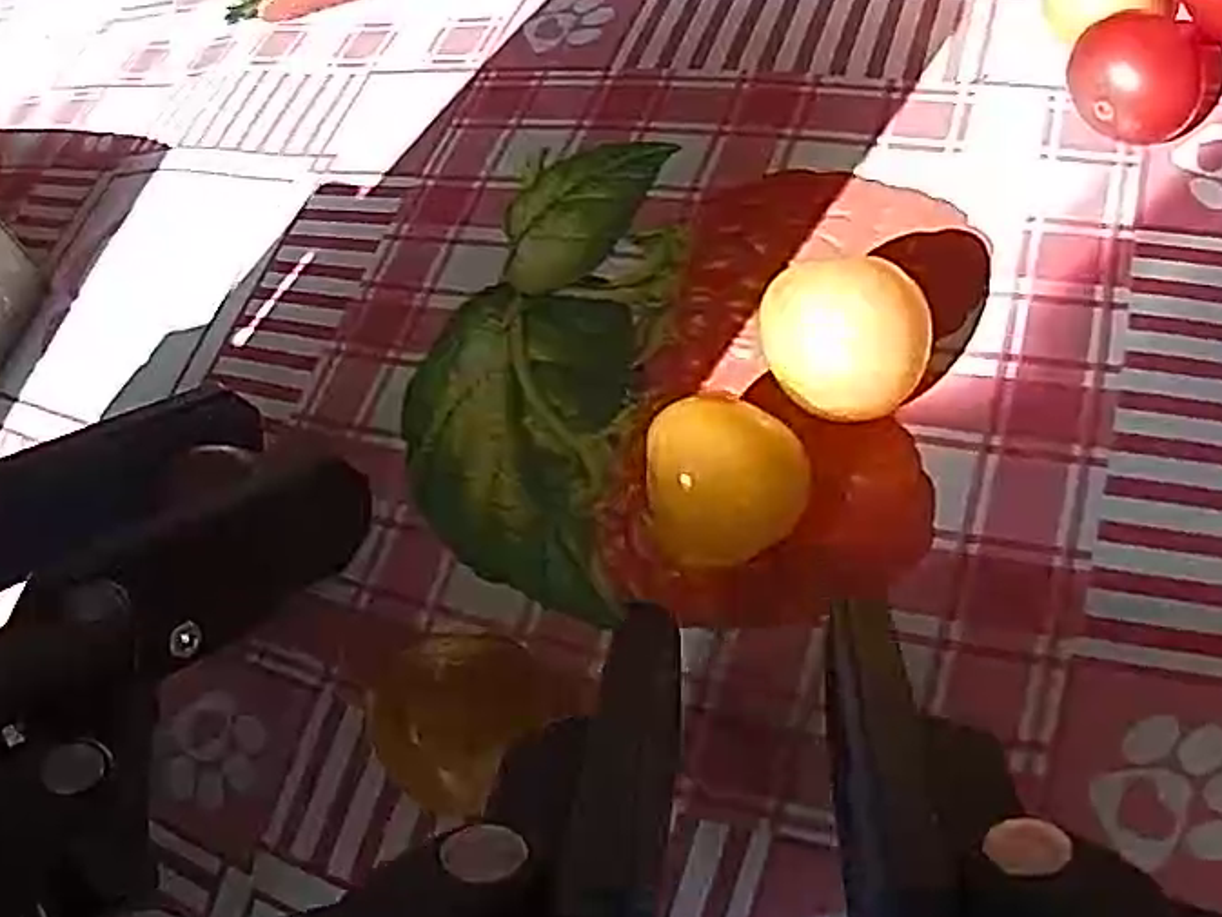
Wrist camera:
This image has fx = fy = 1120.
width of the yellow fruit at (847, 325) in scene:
2.1 centimetres
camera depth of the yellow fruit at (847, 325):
13.6 centimetres
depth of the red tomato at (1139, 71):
15.1 centimetres
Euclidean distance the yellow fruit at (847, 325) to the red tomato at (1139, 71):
6.0 centimetres
